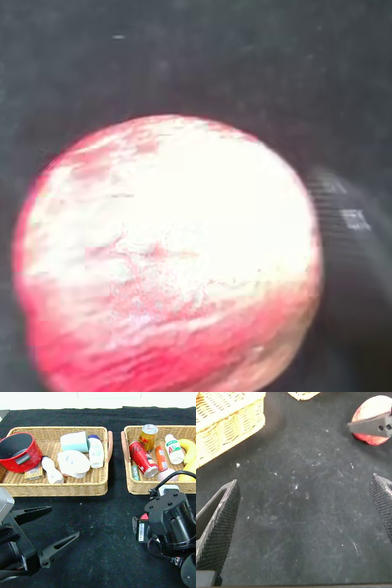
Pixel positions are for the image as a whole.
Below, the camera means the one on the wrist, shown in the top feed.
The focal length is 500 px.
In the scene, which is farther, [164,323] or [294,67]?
[294,67]

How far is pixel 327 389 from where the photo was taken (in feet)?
0.501

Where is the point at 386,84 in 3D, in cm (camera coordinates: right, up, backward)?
(5.3, 3.2, -15.6)

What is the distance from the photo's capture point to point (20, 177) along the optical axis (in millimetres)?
141

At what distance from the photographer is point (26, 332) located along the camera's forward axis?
0.141m

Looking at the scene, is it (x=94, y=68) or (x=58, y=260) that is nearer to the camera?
(x=58, y=260)

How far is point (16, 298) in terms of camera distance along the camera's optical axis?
14.1 cm

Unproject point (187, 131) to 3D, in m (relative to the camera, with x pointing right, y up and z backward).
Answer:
(-0.002, 0.014, -0.113)

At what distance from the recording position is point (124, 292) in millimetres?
93

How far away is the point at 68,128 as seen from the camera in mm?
143

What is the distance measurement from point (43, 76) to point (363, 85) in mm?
92

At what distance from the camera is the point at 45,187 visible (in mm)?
104

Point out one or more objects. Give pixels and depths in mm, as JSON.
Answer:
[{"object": "pink-red peach", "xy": [166, 265], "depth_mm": 95}]

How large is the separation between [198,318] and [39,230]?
0.036m

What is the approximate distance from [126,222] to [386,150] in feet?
0.299

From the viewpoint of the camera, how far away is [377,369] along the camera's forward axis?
101 millimetres

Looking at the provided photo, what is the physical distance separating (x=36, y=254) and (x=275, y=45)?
9.4 cm

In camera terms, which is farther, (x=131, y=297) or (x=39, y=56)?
(x=39, y=56)
